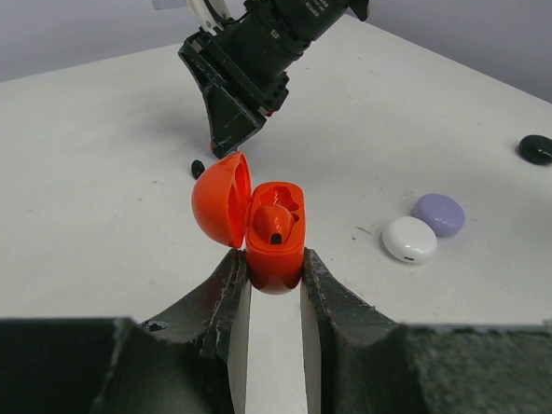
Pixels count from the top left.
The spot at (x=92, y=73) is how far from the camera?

It's roughly 20.6 inches from the lens.

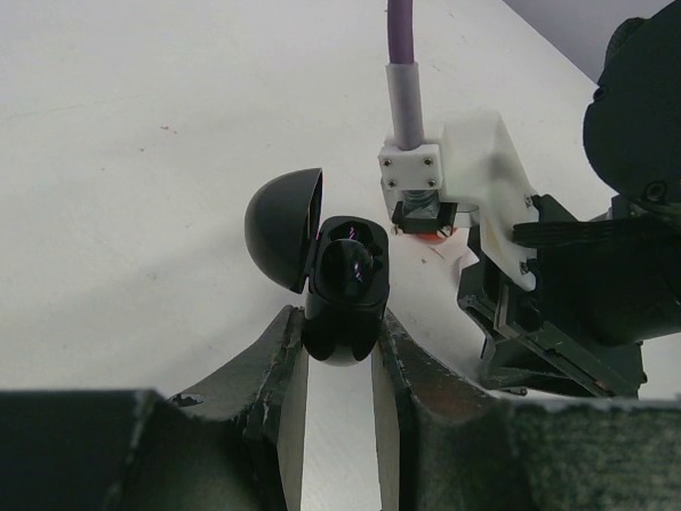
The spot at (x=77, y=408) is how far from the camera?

It's roughly 1.3 inches from the lens.

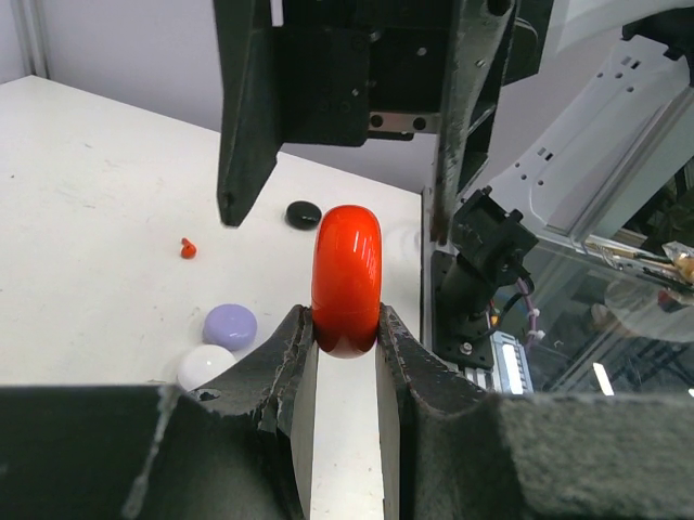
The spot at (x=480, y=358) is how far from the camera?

It's roughly 18.8 inches from the lens.

